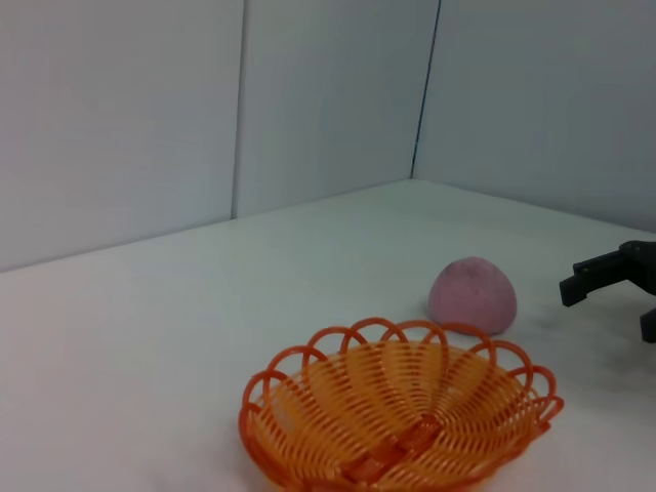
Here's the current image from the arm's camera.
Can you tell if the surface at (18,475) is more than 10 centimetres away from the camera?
Yes
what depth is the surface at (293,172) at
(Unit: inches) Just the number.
27.0
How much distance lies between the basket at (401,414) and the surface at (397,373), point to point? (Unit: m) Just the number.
0.028
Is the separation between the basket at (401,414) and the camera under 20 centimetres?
No
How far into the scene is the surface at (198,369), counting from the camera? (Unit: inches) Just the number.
14.2
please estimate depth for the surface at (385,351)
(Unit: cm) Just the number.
34.9
